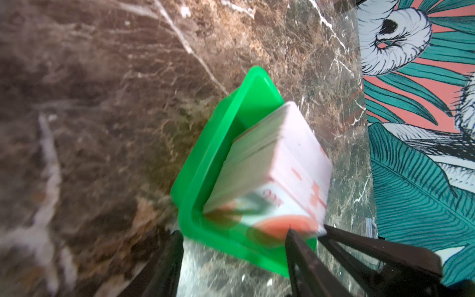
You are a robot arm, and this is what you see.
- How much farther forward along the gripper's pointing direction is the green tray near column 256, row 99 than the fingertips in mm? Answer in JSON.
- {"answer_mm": 54}
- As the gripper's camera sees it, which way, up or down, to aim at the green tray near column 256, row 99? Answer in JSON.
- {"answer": "up"}
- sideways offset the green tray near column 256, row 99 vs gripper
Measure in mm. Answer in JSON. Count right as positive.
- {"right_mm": 16}
